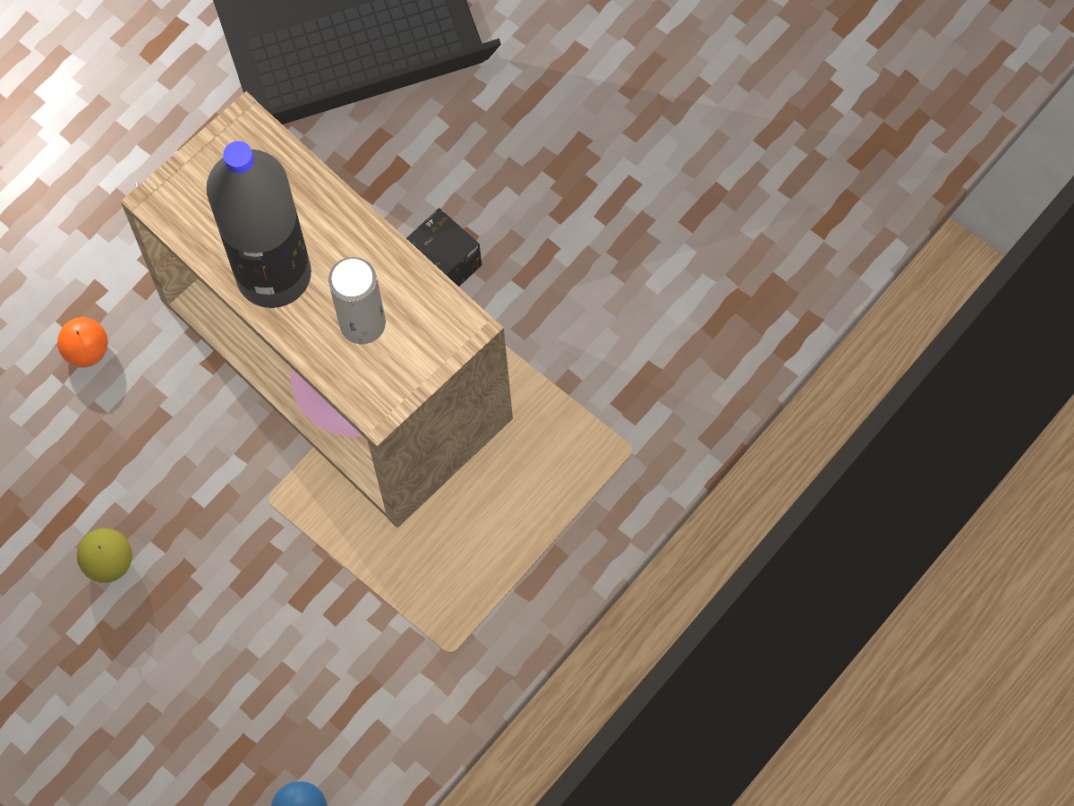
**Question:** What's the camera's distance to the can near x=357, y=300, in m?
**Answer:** around 2.87 metres

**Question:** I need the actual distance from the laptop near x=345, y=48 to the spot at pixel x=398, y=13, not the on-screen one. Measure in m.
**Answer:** around 0.09 metres

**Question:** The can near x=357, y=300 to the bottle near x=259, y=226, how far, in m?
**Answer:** around 0.14 metres

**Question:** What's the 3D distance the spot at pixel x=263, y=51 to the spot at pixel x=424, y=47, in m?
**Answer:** around 0.21 metres

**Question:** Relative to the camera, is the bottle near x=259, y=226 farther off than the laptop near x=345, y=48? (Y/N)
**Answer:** N

